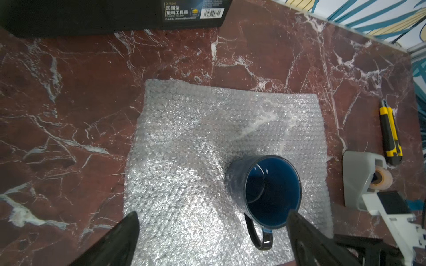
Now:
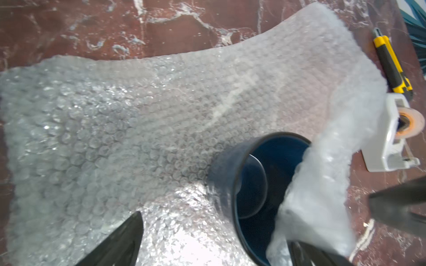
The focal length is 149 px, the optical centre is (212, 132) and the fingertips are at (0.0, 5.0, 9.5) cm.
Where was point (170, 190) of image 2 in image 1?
[205, 168]
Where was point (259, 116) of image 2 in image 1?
[271, 143]
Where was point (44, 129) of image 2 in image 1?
[160, 113]
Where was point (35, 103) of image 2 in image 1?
[160, 99]
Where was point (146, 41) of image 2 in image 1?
[213, 77]
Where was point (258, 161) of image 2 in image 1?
[261, 170]
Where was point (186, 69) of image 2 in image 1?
[234, 99]
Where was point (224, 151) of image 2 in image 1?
[242, 157]
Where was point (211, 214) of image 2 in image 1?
[223, 192]
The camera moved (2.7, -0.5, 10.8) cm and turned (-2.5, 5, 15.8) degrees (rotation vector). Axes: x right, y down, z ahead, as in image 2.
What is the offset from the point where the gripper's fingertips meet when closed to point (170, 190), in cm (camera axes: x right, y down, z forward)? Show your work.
In image 1: (205, 168)
Lens distortion: small
With the camera's turn undone = (205, 168) rotated by (2.5, -5, -15.8) degrees = (201, 164)
Disparity in x = 201 − 170 = 31 px
Pixels from centre = 201 − 212 = -11 px
Depth = (focal length × move right − pixels from centre × move ahead) ÷ disparity = (149 × 2.7 − (-11) × 10.8) ÷ 31 = (402.3 − (-118.8)) ÷ 31 = 521.1 ÷ 31 = 16.8 cm
Right of the camera ≈ -4.8 cm
Down from the camera ≈ 6.1 cm
From the fingertips = (right, down, depth) − fingertips = (-4.8, 6.1, 16.8) − (0.0, 5.0, 9.5) = (-4.8, 1.1, 7.3) cm
Between the fingers? no
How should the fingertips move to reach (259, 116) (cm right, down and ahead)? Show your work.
In image 1: (271, 143)
Lens distortion: small
With the camera's turn undone = (271, 143) rotated by (2.5, -5, -15.8) degrees = (256, 122)
Disparity in y = 122 − 116 = 6 px, too small to triangulate
Estimated depth ≈ 21.1 cm
Right of the camera = (x − centre x) × depth ÷ focal length = (259 − 212) × 21.1 ÷ 149 = 6.7 cm
Down from the camera = (y − centre y) × depth ÷ focal length = (116 − 132) × 21.1 ÷ 149 = -2.3 cm
From the fingertips = (right, down, depth) − fingertips = (6.7, -2.3, 21.1) − (0.0, 5.0, 9.5) = (6.7, -7.3, 11.6) cm
Between the fingers? no
